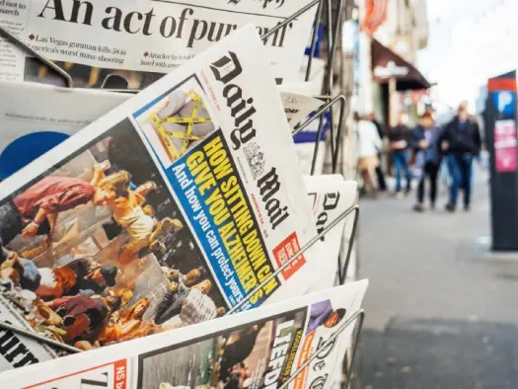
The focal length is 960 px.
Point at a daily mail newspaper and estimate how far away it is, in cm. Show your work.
Pixel: (325, 214)
Endpoints: (328, 287), (333, 175)
Size in pixels = √((333 - 328)² + (287 - 175)²) = 112 px
Actual size ≈ 11.5 cm
Distance from the camera = focal length · actual size / size in pixels = 960 · 11.5 / 112 = 98.6 cm
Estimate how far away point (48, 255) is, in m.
0.83
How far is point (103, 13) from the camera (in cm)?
91.5
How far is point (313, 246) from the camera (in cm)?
96.9
